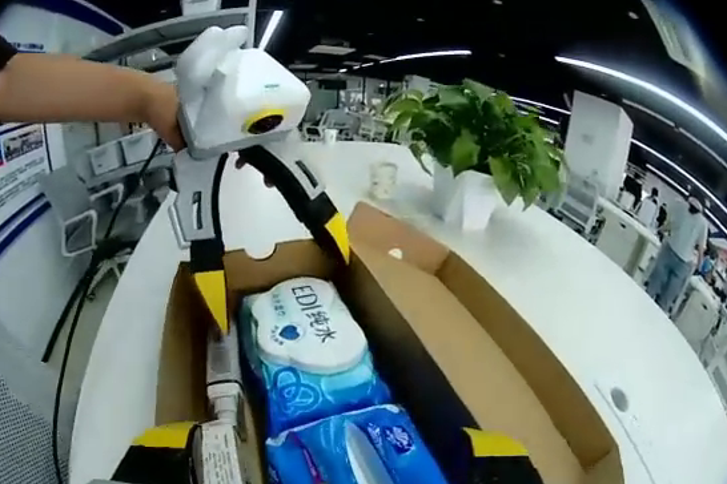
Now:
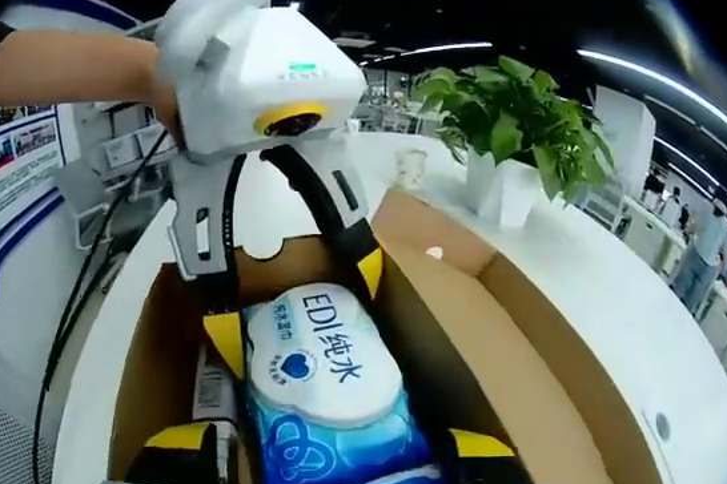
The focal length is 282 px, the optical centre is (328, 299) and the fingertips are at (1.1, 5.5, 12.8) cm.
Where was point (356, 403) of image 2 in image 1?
[334, 356]
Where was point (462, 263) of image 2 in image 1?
[421, 263]
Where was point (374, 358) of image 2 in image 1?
[346, 326]
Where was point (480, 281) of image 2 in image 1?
[437, 277]
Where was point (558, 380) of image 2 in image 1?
[503, 353]
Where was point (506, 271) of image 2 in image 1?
[459, 268]
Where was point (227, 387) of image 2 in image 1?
[234, 357]
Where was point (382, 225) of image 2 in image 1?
[352, 230]
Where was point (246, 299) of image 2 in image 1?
[249, 289]
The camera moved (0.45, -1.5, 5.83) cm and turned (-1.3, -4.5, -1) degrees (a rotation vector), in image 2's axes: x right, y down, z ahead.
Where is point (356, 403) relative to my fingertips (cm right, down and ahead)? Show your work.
Same point in image 1: (334, 356)
Lens distortion: too large to triangulate
Depth by eye ≈ 12.2 cm
Right of the camera ≈ 1.3 cm
Down from the camera ≈ 4.8 cm
From the fingertips = (right, down, depth) - fingertips = (1.3, 4.8, 12.2) - (1.1, 5.5, 12.8) = (0.2, -0.7, -0.6) cm
Would the fingertips close on that exact spot? yes
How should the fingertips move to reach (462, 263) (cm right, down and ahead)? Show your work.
Same point in image 1: (421, 263)
Lens distortion: too large to triangulate
Depth by eye ≈ 26.3 cm
Right of the camera ≈ 13.6 cm
Down from the camera ≈ -3.6 cm
From the fingertips = (right, down, depth) - fingertips = (13.6, -3.6, 26.3) - (1.1, 5.5, 12.8) = (12.5, -9.1, 13.5) cm
Would the fingertips close on that exact spot? no
